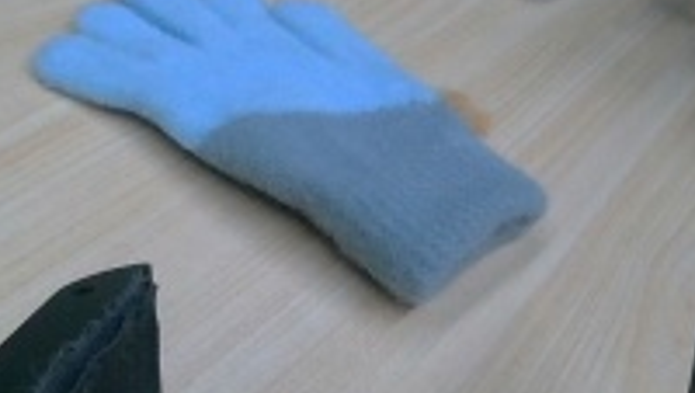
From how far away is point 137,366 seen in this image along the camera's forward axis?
87mm

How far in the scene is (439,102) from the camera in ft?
0.699

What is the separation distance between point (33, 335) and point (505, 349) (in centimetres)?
11.9

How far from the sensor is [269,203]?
18.8cm

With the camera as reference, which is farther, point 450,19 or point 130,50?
point 450,19

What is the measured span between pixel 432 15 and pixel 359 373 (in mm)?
152

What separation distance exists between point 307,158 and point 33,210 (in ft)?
0.206

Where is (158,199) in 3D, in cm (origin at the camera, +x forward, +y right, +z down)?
(18.1, -4.5, 0.1)

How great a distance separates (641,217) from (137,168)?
0.140 metres

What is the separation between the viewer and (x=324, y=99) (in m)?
0.204

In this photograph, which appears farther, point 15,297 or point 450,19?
point 450,19

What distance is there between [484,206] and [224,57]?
8.2 cm

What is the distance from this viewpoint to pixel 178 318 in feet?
0.519

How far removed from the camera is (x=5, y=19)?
8.51 inches

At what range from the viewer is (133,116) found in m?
0.199

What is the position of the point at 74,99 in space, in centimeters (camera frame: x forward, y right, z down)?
(19.9, -7.0, -2.5)

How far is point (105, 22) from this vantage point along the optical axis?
21.4cm

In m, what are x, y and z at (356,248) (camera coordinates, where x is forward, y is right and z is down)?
(0.169, 0.002, 0.012)

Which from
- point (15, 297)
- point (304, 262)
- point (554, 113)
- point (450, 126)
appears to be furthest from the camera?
point (554, 113)

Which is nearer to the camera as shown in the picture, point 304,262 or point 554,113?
point 304,262

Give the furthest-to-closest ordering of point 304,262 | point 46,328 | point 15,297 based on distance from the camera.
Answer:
1. point 304,262
2. point 15,297
3. point 46,328

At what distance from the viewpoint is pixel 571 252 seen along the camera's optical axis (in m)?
0.199

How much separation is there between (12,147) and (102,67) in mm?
32
